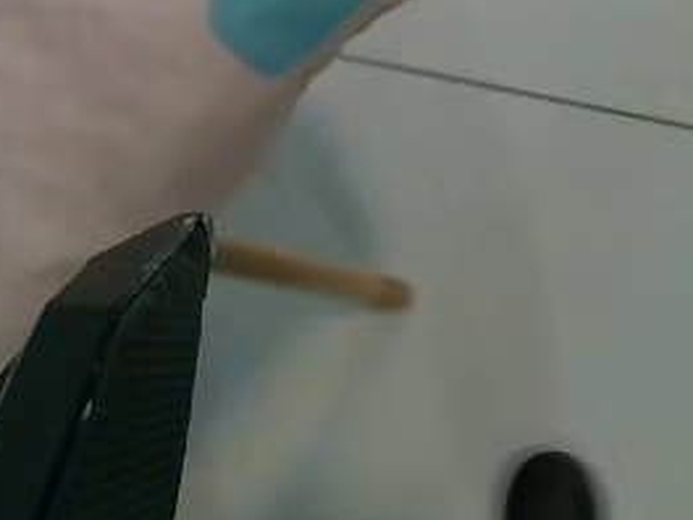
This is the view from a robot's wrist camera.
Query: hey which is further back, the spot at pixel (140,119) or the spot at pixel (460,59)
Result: The spot at pixel (460,59), it's more distant.
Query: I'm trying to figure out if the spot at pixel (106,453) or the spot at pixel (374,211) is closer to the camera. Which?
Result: Should be the spot at pixel (106,453).
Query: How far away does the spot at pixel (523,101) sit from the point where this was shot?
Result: It's roughly 0.758 m from the lens.
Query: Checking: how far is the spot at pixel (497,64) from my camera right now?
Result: I'd estimate 0.765 m.
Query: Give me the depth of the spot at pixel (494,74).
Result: The spot at pixel (494,74) sits about 0.764 m away.
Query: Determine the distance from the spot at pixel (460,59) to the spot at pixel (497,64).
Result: About 0.029 m apart.
